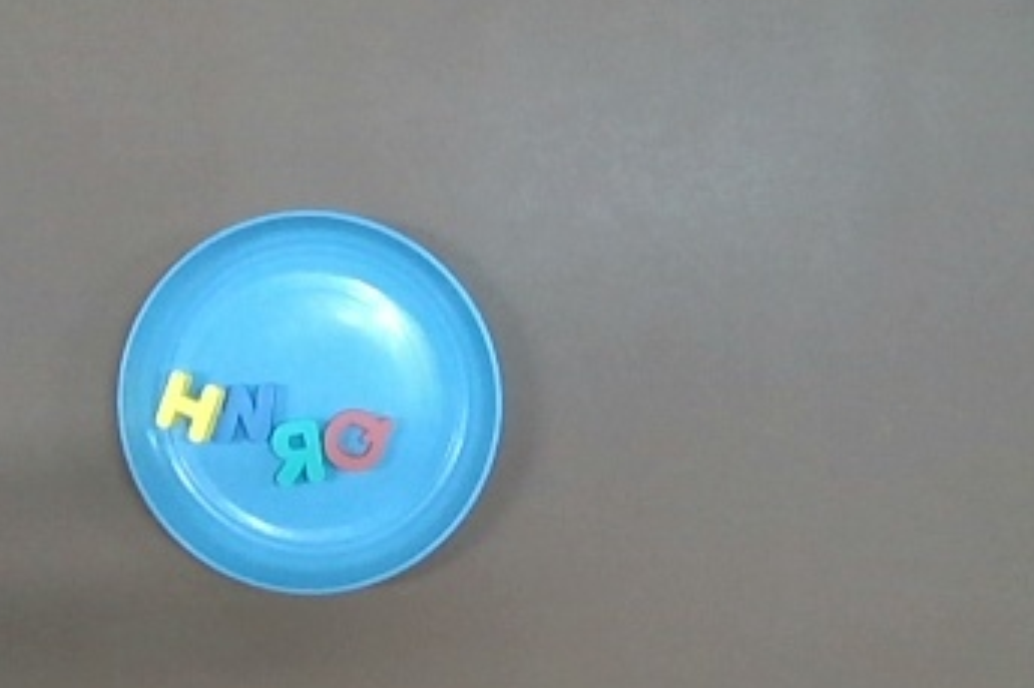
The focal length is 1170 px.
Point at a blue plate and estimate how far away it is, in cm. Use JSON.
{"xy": [350, 316], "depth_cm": 61.4}
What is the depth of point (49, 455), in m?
0.63
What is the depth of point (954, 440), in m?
0.61
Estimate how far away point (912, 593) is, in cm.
62.1
